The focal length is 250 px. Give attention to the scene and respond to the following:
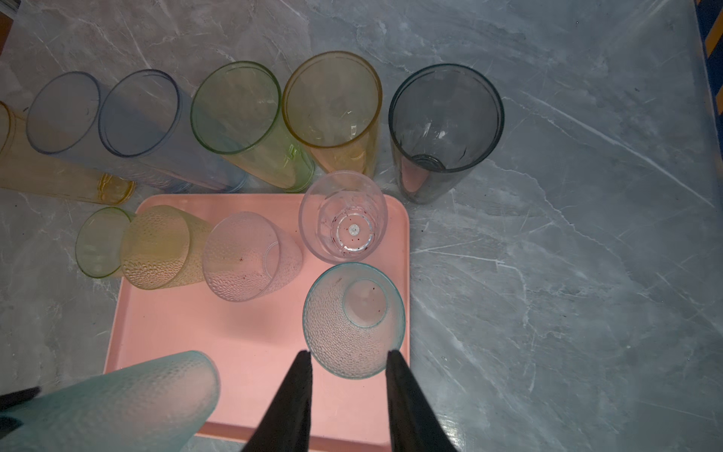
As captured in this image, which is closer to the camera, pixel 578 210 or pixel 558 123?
pixel 578 210

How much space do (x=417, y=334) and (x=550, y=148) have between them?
0.874 feet

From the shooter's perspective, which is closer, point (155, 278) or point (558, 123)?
point (155, 278)

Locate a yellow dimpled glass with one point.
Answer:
(160,246)

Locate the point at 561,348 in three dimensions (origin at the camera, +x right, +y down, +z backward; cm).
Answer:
(22.2, 12.8, -27.1)

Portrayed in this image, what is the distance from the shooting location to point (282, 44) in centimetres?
39.7

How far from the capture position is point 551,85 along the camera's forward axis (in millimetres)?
327

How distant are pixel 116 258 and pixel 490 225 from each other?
43.1 cm

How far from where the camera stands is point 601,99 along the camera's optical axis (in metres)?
0.315

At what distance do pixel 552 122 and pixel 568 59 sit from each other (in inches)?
3.46

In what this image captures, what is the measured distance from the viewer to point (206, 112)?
22.9 cm

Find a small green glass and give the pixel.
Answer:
(97, 243)

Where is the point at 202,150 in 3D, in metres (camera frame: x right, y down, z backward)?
(-0.154, -0.067, -0.259)

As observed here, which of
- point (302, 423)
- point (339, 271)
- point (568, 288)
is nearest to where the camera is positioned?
point (302, 423)

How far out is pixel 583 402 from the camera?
26.0 centimetres

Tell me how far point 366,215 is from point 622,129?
32.3 centimetres

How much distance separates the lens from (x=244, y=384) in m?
0.306

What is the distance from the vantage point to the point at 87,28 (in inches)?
18.23

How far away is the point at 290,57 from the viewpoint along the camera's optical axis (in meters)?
0.390
